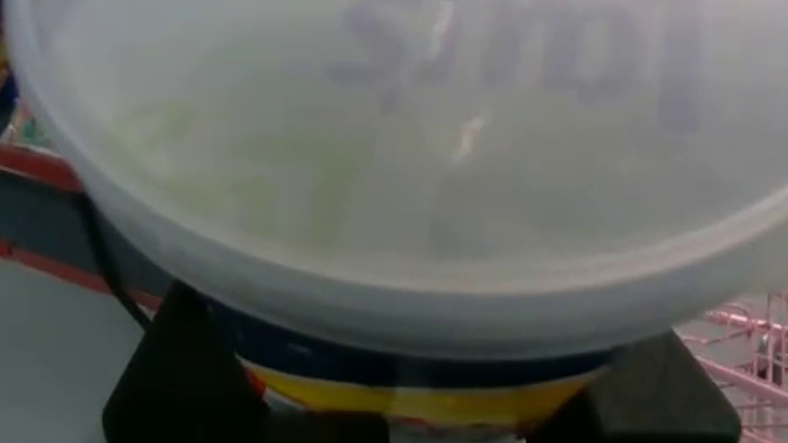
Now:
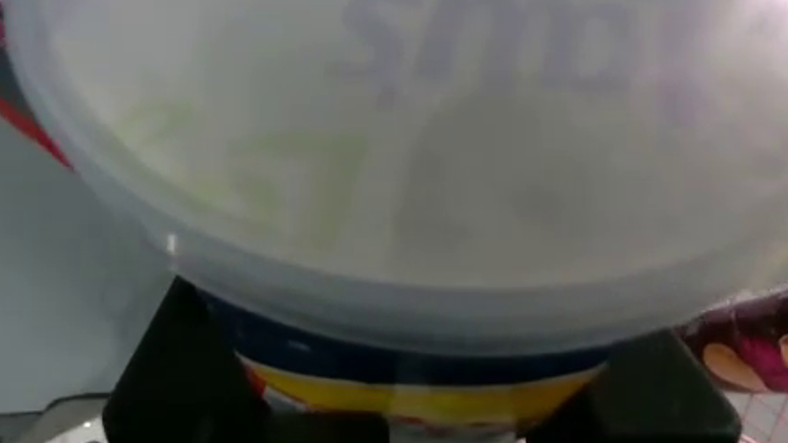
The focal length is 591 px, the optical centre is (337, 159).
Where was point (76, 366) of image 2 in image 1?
[48, 442]
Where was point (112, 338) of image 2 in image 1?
[78, 403]
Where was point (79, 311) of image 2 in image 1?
[39, 388]
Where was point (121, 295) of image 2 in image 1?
[77, 360]
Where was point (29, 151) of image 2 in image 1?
out of view
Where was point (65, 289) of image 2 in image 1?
[20, 372]
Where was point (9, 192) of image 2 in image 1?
out of view
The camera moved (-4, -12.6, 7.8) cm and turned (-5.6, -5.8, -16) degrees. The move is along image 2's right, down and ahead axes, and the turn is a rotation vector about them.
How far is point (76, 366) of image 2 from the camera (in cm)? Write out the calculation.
In image 1: (48, 442)
Lens distortion: small
Corrected for the turn = (48, 442) rotated by (5.6, 5.8, 16) degrees = (74, 289)
Disparity in y = 289 - 366 = -77 px
Pixels from centre = 289 - 159 = 130 px
Depth = (focal length * move down - pixels from centre * move ahead) / disparity = (591 * (-12.6) - 130 * 7.8) / (-77) = (-7446.6 - 1014) / (-77) = -8460.6 / (-77) = 109.9 cm
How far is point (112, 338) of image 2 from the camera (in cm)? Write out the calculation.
In image 1: (78, 403)
Lens distortion: small
Corrected for the turn = (78, 403) rotated by (5.6, 5.8, 16) degrees = (107, 264)
Disparity in y = 264 - 338 = -74 px
Pixels from centre = 264 - 159 = 105 px
Depth = (focal length * move down - pixels from centre * move ahead) / disparity = (591 * (-12.6) - 105 * 7.8) / (-74) = (-7446.6 - 819) / (-74) = -8265.6 / (-74) = 111.7 cm
